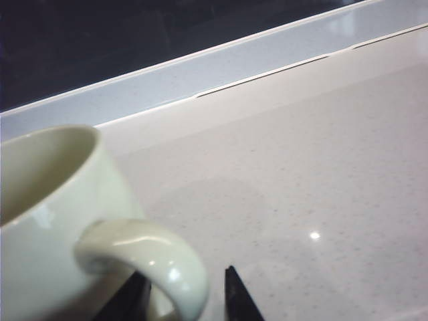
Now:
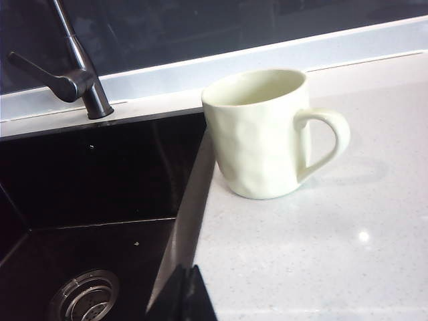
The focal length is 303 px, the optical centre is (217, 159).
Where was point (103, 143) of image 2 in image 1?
out of view
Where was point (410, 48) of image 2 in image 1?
[313, 53]
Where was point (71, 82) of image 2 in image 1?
out of view
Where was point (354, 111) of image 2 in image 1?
[249, 154]
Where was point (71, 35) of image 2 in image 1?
out of view
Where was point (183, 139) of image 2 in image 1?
hidden
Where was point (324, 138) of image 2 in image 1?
[202, 216]
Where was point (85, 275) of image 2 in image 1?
out of view
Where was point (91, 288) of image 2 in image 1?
out of view
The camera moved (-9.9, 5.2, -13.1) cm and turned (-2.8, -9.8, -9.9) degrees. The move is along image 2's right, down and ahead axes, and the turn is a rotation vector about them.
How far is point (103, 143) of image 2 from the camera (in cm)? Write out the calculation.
In image 1: out of view, so can't triangulate
Estimated depth: about 52.3 cm
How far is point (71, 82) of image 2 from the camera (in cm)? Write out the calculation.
In image 1: out of view, so can't triangulate
Estimated depth: about 48.8 cm
